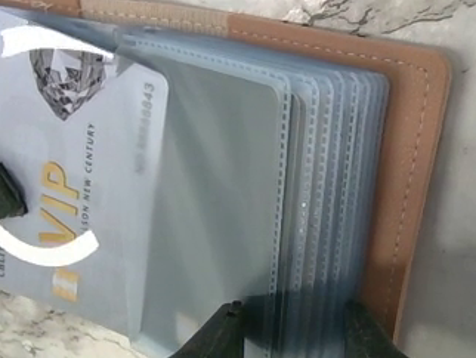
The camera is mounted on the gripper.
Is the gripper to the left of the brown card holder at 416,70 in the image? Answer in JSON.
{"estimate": true}
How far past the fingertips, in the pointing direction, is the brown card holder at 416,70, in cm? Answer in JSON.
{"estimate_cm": 2.8}
